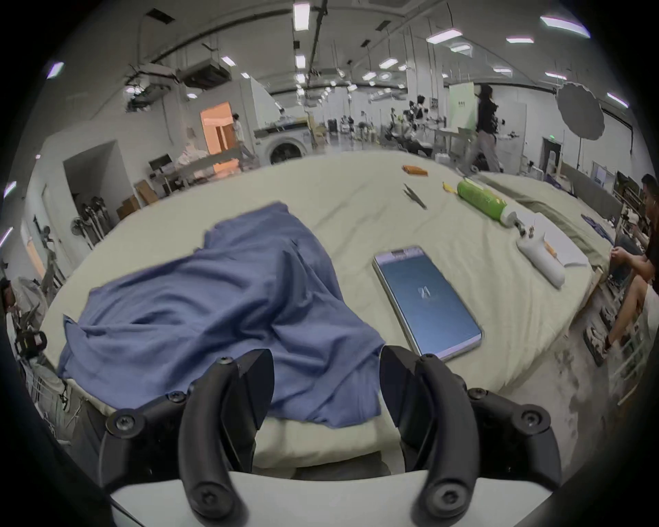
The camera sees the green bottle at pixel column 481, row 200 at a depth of 13 inches.
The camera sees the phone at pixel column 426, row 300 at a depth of 7 inches.
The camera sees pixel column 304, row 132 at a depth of 68 inches.
